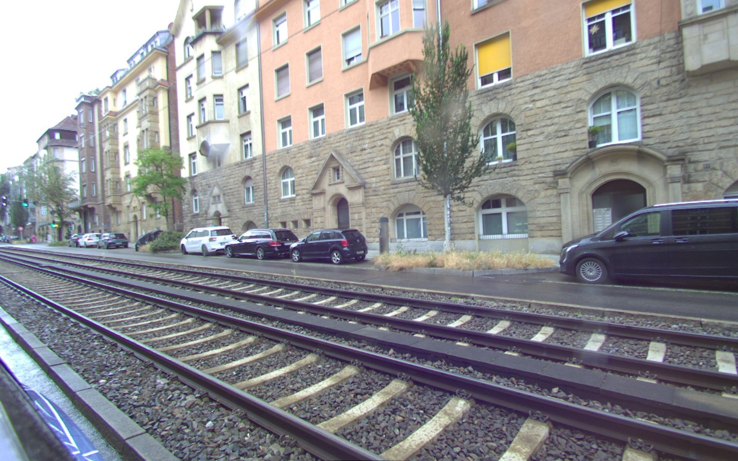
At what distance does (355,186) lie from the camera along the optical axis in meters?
20.4

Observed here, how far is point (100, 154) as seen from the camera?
164 feet

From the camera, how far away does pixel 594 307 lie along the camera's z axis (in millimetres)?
9460

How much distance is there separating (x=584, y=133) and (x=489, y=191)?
12.8ft

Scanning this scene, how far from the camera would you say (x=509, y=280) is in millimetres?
10585

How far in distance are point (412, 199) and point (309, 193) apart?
7.04 m

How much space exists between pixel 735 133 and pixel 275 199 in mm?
22116

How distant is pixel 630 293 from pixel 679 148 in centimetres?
622

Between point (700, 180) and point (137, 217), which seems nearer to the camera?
point (700, 180)

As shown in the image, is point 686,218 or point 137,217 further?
point 137,217

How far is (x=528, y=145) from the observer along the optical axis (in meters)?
14.9

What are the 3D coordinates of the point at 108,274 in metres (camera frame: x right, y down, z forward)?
(-9.86, 1.70, 14.83)

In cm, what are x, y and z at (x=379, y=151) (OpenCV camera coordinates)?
(87, -392, 1975)

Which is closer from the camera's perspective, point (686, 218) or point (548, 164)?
point (686, 218)

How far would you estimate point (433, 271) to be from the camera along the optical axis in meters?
12.4

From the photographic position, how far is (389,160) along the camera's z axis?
19.4 metres

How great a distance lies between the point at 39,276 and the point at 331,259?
11536mm

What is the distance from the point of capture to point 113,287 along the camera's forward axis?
1074 centimetres

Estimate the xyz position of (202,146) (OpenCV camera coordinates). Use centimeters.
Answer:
(-1271, -639, 3040)

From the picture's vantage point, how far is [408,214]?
19586 mm

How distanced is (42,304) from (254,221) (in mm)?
18960

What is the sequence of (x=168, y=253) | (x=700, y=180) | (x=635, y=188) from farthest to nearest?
1. (x=168, y=253)
2. (x=635, y=188)
3. (x=700, y=180)

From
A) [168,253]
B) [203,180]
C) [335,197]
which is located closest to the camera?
[335,197]
